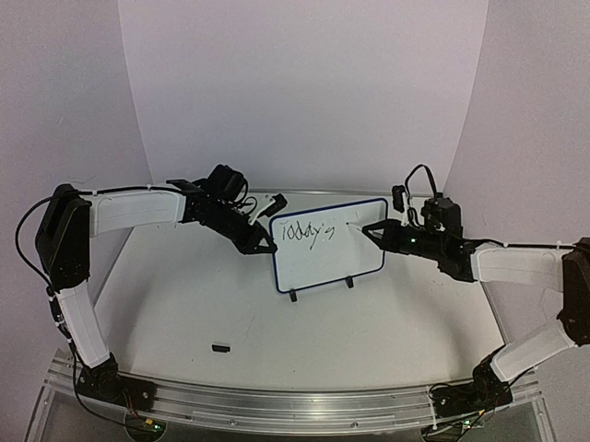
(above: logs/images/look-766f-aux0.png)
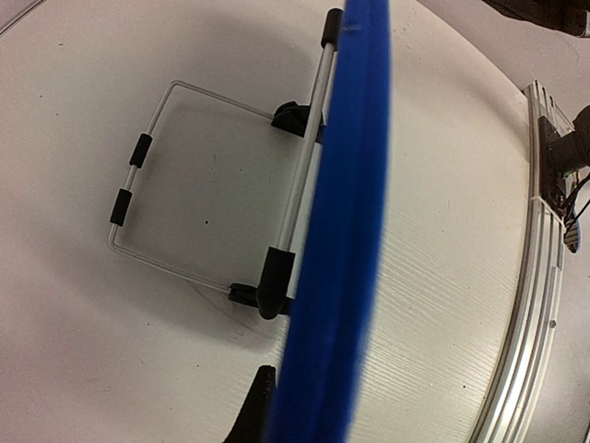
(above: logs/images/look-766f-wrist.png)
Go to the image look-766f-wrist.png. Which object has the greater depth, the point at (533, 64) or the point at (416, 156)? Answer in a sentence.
Between the point at (533, 64) and the point at (416, 156), the object deeper in the scene is the point at (533, 64).
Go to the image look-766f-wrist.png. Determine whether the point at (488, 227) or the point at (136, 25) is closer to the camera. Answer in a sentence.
Comparing how far the point at (488, 227) and the point at (136, 25) are from the camera, the nearer is the point at (136, 25).
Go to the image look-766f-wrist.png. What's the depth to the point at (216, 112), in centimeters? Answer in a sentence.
The camera sees the point at (216, 112) at a depth of 27.1 cm.
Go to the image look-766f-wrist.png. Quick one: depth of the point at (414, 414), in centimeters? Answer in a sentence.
The camera sees the point at (414, 414) at a depth of 23.8 cm.
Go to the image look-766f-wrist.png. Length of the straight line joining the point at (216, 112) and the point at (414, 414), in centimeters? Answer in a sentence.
The Euclidean distance from the point at (216, 112) to the point at (414, 414) measures 33.7 cm.
